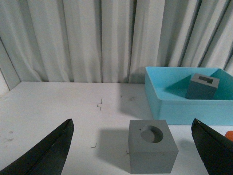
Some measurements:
**Question:** closest to cam between point (176, 77) and the round-recess cube at (152, 150)?
**Answer:** The round-recess cube at (152, 150)

**Question:** Where along the depth axis is point (11, 131), counting from the camera? Give it in cm.
**Answer:** Roughly 42.9 cm

**Question:** Guess how far point (156, 30) is from the lens. Give it in cm.
**Answer:** Roughly 53.1 cm

**Question:** Tell me the distance from the viewpoint to point (179, 31). Give it in cm.
**Answer:** Roughly 54.3 cm

